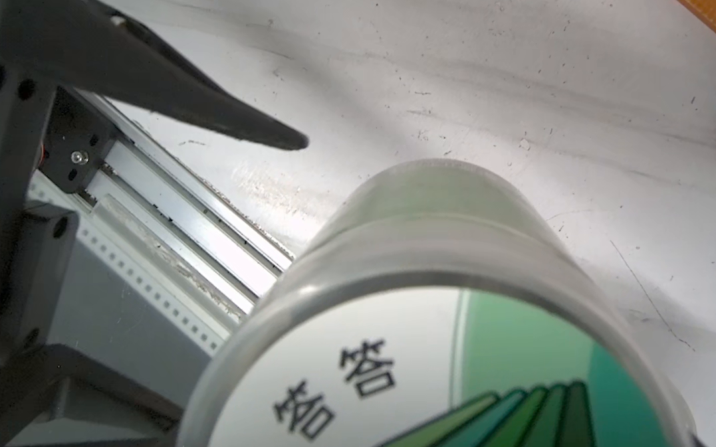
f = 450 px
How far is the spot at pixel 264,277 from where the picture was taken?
Estimated at 403 millimeters.

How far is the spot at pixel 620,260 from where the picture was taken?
Estimated at 321 millimeters.

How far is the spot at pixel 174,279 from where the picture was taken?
Estimated at 426 millimeters.

